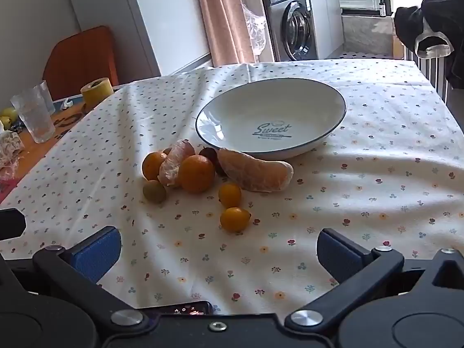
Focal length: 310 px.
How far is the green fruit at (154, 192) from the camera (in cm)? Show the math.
Real span ≈ 3.0 cm
Edge pixels: (145, 183), (163, 201)
Apparent span = sqrt((163 - 145)^2 + (201 - 183)^2) = 25 px
Depth = focal length * real span / apparent span = 310 * 3.0 / 25 = 37.2 cm
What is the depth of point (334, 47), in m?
2.45
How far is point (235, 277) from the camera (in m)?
0.25
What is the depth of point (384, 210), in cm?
25.9
